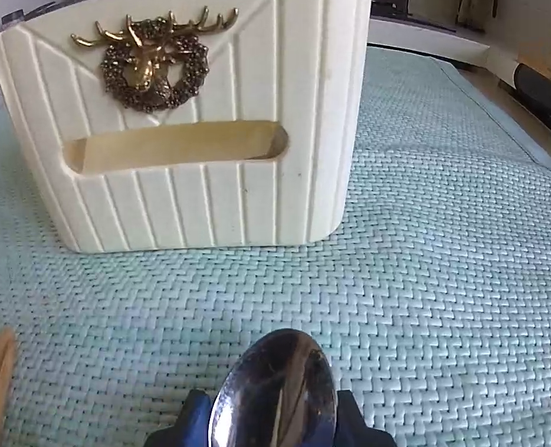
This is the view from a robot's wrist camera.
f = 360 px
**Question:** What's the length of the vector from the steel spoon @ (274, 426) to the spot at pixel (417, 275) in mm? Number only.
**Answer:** 109

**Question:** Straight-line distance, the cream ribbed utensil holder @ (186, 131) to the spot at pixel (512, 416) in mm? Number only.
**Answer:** 177

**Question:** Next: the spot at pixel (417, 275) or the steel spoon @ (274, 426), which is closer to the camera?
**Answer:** steel spoon @ (274, 426)

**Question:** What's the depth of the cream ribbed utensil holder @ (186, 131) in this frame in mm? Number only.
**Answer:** 138

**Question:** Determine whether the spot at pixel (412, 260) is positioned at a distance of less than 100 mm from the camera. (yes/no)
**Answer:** no

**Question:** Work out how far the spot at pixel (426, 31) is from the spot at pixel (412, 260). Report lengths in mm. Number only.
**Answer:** 575

